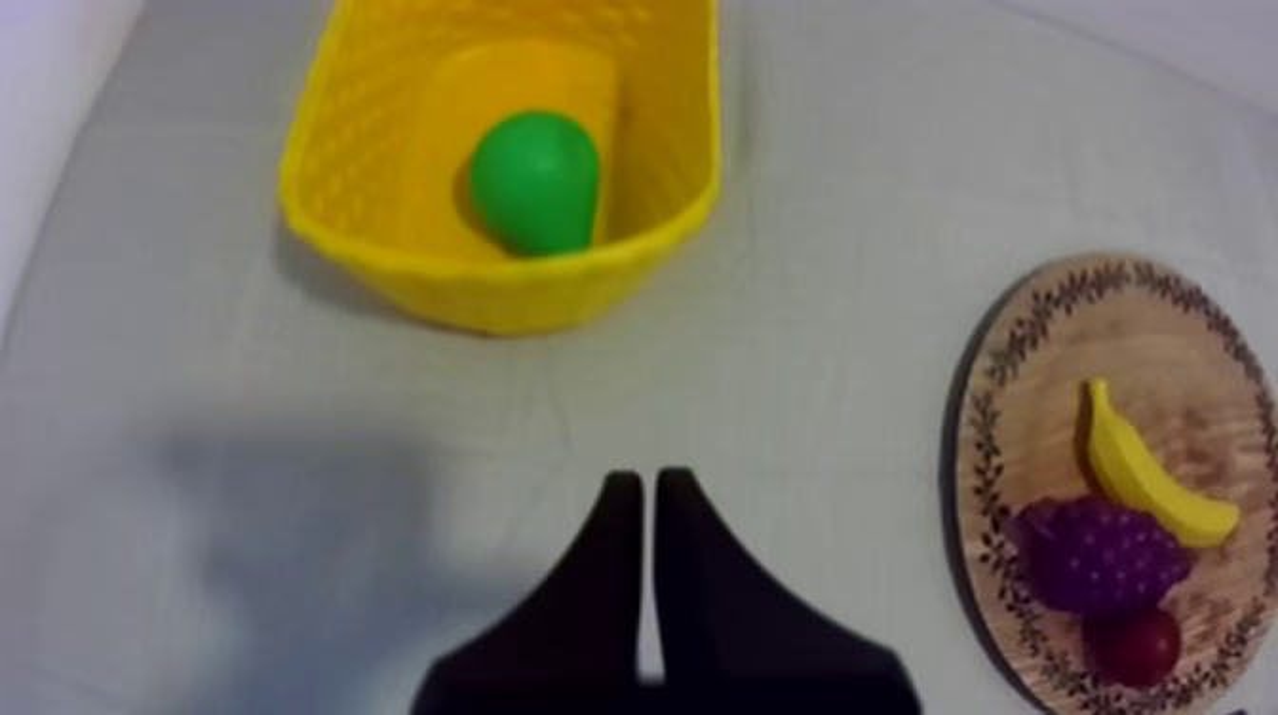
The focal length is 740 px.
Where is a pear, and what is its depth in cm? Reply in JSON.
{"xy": [535, 179], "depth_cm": 35.8}
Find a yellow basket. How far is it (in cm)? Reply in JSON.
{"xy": [499, 305], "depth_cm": 32.3}
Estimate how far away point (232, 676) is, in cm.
32.8
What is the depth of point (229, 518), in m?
0.35
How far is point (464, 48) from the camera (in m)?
0.42
